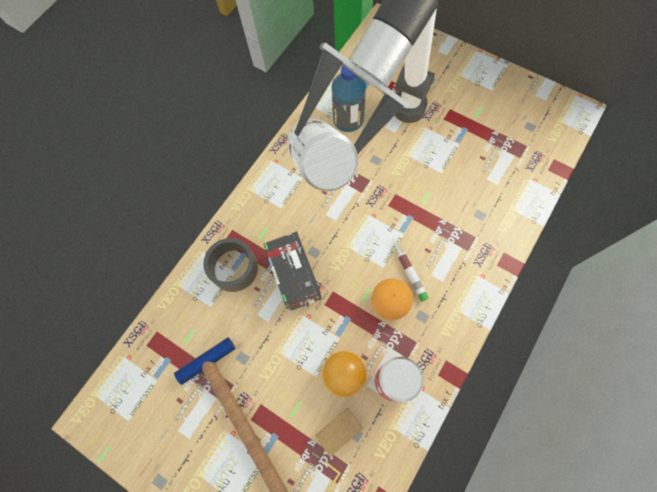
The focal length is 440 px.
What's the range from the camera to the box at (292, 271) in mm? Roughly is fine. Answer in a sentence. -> I'd say 780 mm.
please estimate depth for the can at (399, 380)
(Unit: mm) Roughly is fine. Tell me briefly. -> Looks like 662 mm.
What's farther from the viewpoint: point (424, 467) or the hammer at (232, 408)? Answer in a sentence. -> I'd go with point (424, 467).
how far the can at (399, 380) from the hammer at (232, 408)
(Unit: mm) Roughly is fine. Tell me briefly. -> Approximately 293 mm.
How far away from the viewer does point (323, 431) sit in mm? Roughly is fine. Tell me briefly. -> Roughly 732 mm from the viewpoint.
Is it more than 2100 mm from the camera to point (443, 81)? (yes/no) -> No.
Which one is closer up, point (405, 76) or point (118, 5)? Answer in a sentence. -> It looks like point (405, 76) is nearer.
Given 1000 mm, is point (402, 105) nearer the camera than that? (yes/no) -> Yes.
